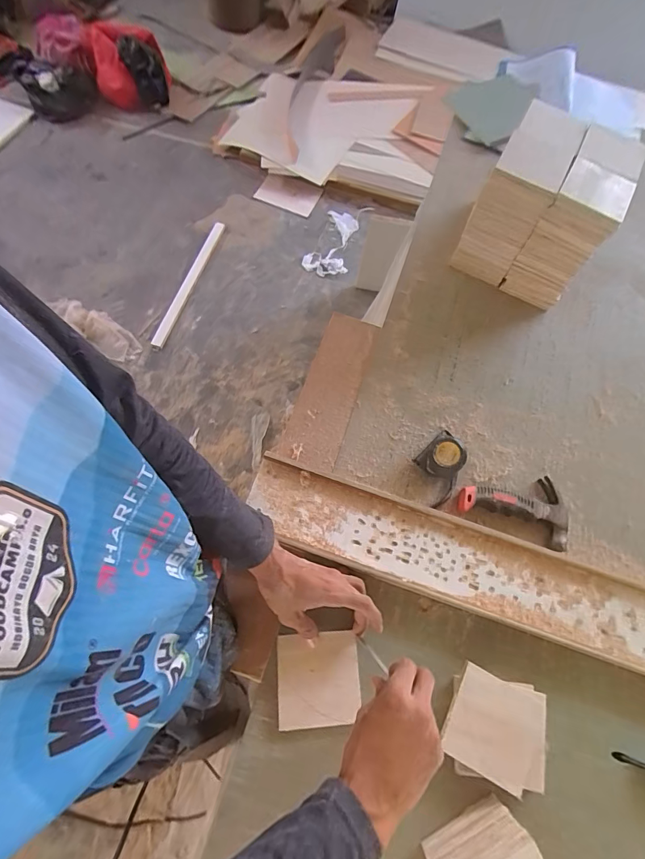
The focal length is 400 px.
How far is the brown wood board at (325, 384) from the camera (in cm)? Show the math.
Opposite edges: (363, 322), (299, 467)
Physical size ≈ 26.2 cm
Size in the image = sqrt((363 - 299)^2 + (467 - 322)^2) = 158 px
Distance from the camera = focal length * physical size / size in the image = 400 * 26.2 / 158 = 66.3 cm
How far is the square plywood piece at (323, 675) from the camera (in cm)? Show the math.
Opposite edges: (321, 631), (321, 728)
Physical size ≈ 12.0 cm
Size in the image = 728 - 631 = 97 px
Distance from the camera = focal length * physical size / size in the image = 400 * 12.0 / 97 = 49.5 cm
